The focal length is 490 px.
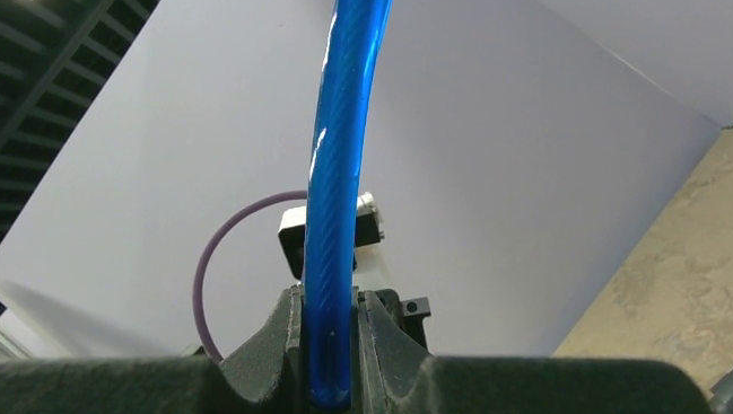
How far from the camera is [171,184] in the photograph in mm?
894

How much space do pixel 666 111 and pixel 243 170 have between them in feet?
2.387

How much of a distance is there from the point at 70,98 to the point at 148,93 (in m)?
2.150

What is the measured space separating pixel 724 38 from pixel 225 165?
76.8 cm

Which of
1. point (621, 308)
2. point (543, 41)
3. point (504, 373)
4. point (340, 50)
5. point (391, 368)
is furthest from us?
point (543, 41)

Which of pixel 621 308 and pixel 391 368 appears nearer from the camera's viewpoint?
pixel 391 368

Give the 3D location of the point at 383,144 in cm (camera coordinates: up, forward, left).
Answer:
(10.8, 85.2, -2.8)

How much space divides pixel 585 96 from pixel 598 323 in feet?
1.206

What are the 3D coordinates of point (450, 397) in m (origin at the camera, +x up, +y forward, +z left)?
(-0.015, 0.039, -0.006)

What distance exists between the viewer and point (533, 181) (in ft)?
2.749

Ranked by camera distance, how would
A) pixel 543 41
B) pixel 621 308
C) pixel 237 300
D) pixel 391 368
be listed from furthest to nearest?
1. pixel 237 300
2. pixel 543 41
3. pixel 621 308
4. pixel 391 368

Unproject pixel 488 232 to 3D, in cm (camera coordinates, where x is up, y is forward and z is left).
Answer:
(-4.3, 84.3, -20.4)

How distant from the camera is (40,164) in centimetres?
273.7

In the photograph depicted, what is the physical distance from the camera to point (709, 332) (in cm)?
54.4

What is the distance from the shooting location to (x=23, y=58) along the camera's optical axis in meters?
2.363

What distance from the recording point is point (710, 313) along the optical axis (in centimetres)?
56.2

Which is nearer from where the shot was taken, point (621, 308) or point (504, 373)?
point (504, 373)

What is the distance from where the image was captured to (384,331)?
0.354 ft

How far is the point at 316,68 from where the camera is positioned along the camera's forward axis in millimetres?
862

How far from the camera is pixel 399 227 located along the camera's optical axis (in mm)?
852

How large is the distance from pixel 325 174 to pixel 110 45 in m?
3.010

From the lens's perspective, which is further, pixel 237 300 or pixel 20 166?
pixel 20 166

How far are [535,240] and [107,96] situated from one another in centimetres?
81.9
